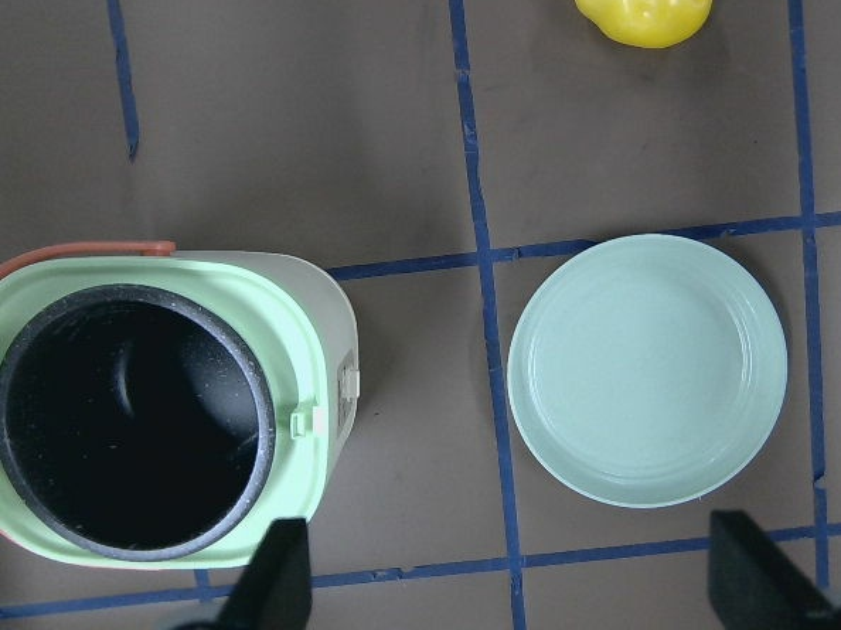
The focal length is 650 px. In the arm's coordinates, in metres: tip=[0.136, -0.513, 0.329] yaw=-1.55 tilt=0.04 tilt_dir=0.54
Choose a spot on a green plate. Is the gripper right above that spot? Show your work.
Green plate: pixel (646, 374)
Spot straight below the gripper: (483, 342)
Gap right in the image ≈ 0.120 m
Gap up in the image ≈ -0.024 m
Image right, in the arm's axes = (cos(yaw), sin(yaw)) = (cos(-1.55), sin(-1.55)) = (0.021, -1.000)
Image up, in the arm's axes = (-sin(yaw), cos(yaw)) = (1.000, 0.021)
Move = gap right × image right + gap up × image up = 0.120 × (0.021, -1.000) + (-0.024) × (1.000, 0.021) = (-0.021, -0.121) m
Goal = tip + move = (0.136, -0.513) + (-0.021, -0.121) = (0.115, -0.634) m
Length of the move = √((-0.021)² + (-0.121)²) = 0.123 m
Lined up (within 0.02 m)? 0.123 ≥ 0.02, so no
